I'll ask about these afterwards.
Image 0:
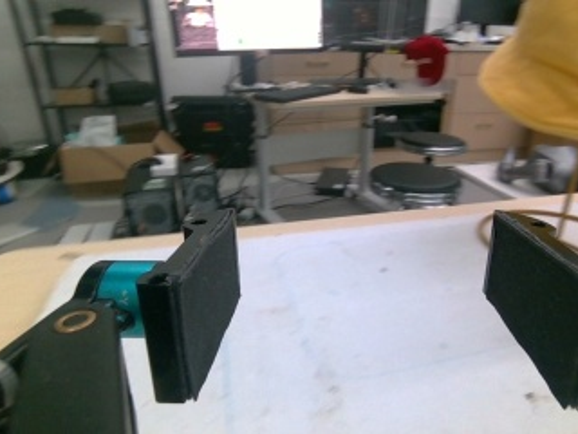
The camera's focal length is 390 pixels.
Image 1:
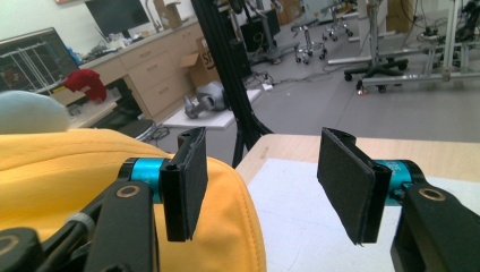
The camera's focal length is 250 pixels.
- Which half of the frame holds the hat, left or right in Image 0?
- right
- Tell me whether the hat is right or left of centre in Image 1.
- left
